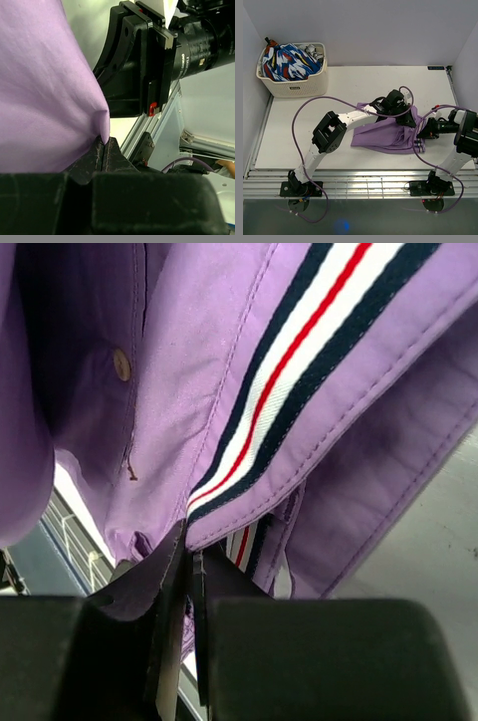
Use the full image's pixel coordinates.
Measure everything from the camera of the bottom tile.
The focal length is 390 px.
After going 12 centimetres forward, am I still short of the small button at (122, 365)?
No.
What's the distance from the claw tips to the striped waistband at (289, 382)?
The fingertips are 7.7 centimetres from the striped waistband at (289, 382).
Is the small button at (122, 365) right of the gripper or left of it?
Going by the photo, left.
